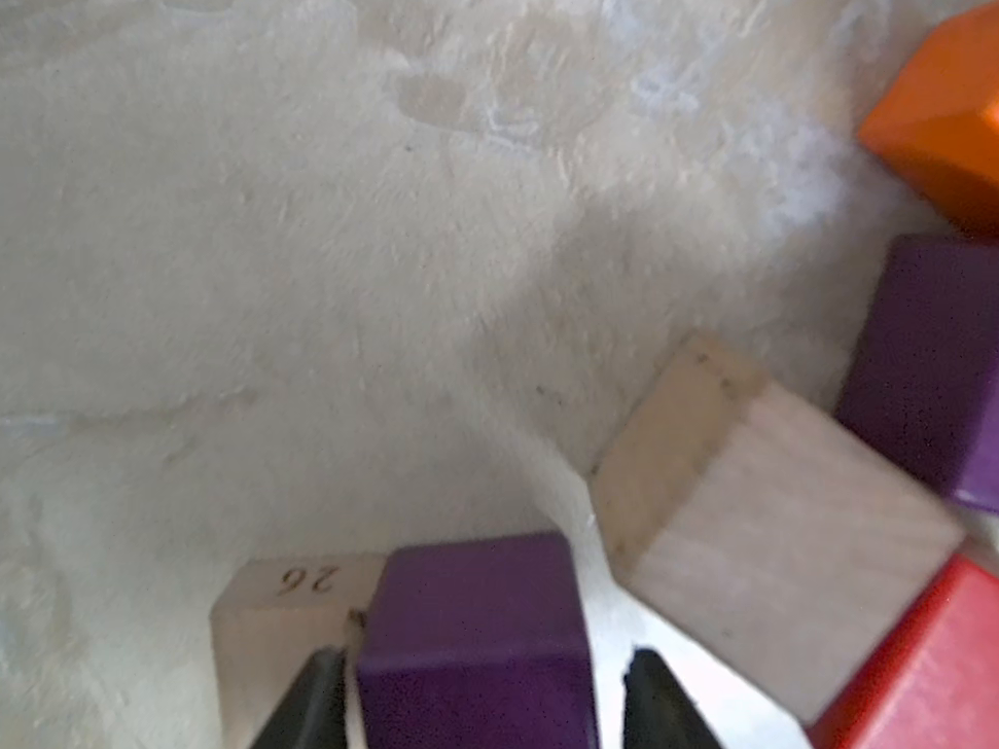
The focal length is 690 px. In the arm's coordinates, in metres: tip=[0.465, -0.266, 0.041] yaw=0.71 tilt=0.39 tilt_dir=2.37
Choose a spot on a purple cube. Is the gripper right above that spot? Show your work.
Purple cube: at (480, 706)
Going straight down, the gripper lands at: (488, 678)
Gap right in the image ≈ 0.000 m
Gap up in the image ≈ 0.006 m (as if seen from straight overhead; perspective puts the point's pixel below the landing spot)
Image right, in the arm's axes = (cos(yaw), sin(yaw)) = (cos(0.71), sin(0.71)) = (0.758, 0.652)
Image up, in the arm's axes = (-sin(yaw), cos(yaw)) = (-0.652, 0.758)
Move = gap right × image right + gap up × image up = 0.000 × (0.758, 0.652) + 0.006 × (-0.652, 0.758) = (-0.004, 0.005) m
Target = tip + move = (0.465, -0.266) + (-0.004, 0.005) = (0.461, -0.261) m
Distance to move = √((-0.004)² + 0.005²) = 0.006 m
Lined up (within 0.02 m)? 0.006 < 0.02, so yes
